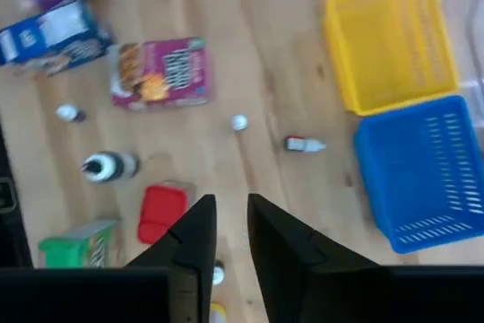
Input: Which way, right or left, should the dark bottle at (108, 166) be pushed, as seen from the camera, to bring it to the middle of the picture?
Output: right
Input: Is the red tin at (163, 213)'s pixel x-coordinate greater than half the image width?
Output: no
